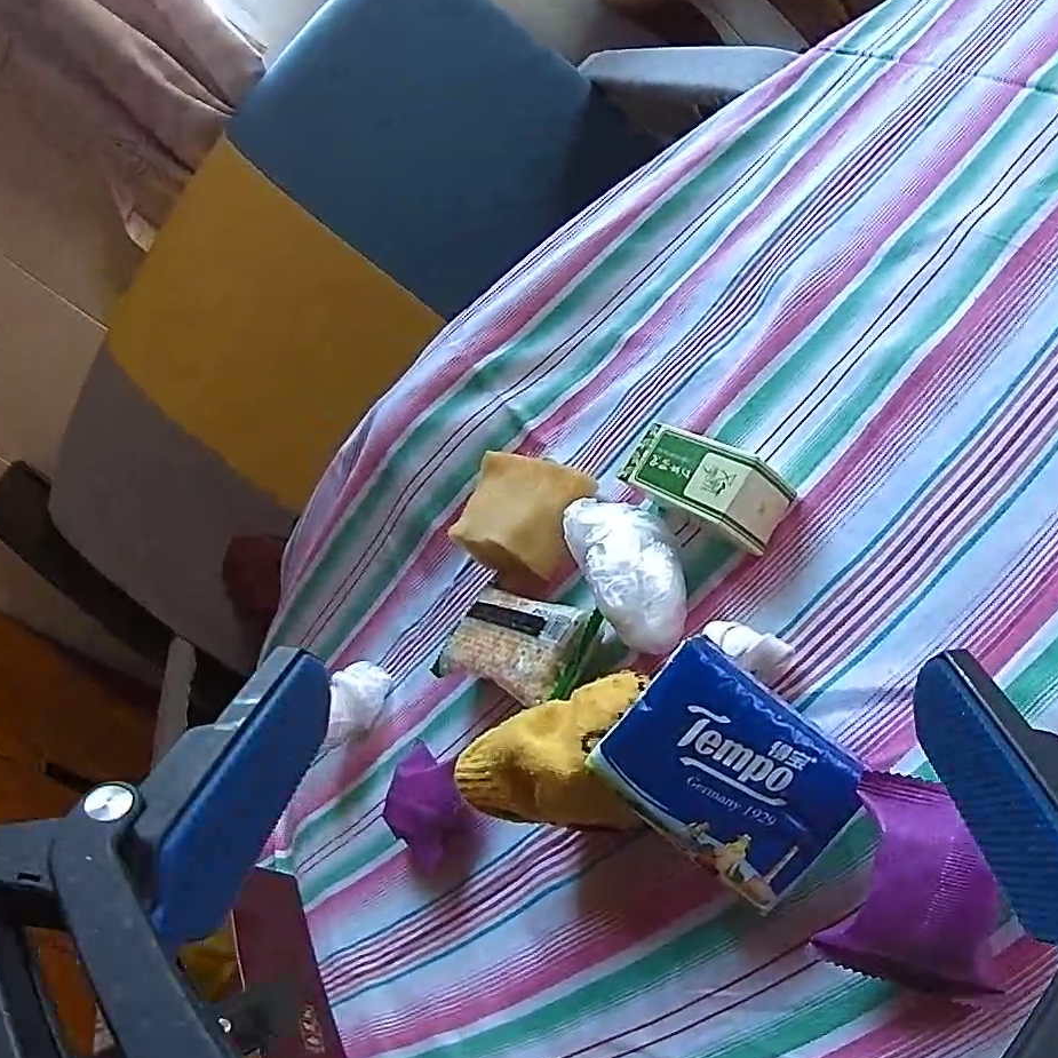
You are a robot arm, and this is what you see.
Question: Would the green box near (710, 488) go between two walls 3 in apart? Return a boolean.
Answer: True

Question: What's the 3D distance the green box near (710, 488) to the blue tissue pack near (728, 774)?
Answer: Around 115 mm.

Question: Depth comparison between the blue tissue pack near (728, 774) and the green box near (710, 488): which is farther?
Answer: The green box.

